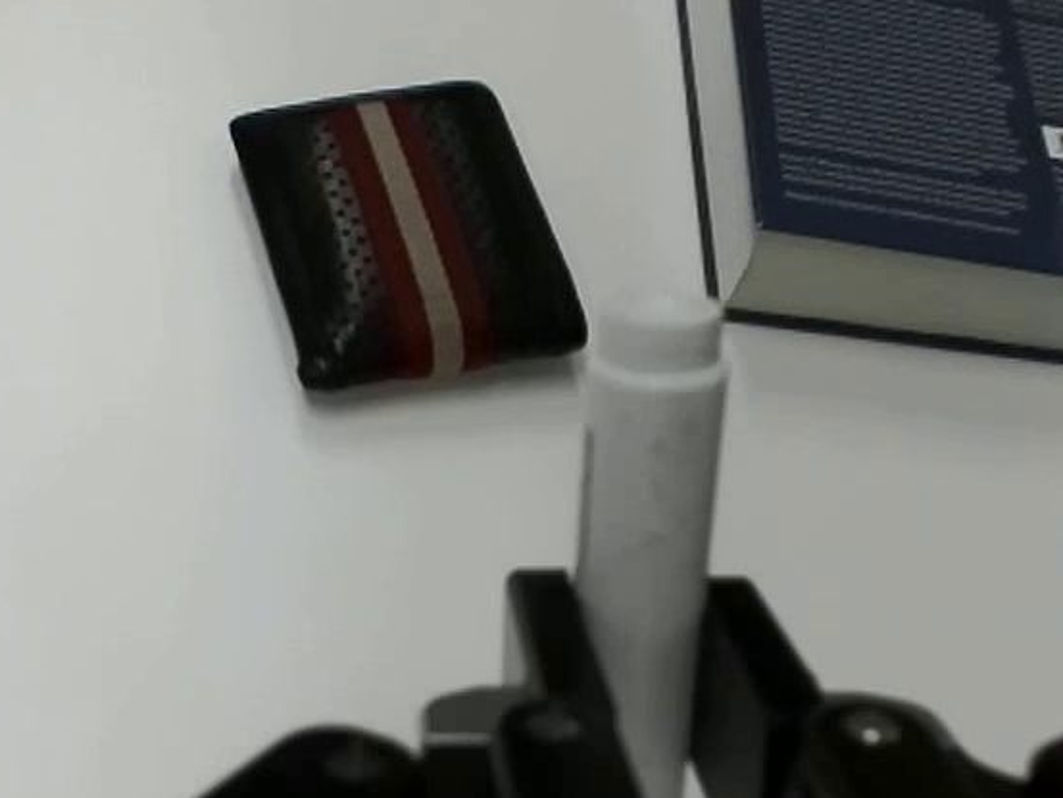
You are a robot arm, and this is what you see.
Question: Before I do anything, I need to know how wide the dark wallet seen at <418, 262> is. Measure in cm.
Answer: Approximately 8.8 centimetres.

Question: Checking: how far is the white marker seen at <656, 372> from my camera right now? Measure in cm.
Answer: Approximately 15.1 centimetres.

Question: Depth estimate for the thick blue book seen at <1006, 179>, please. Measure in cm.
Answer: Approximately 46.1 centimetres.

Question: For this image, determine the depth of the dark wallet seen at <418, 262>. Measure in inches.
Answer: Approximately 16.7 inches.

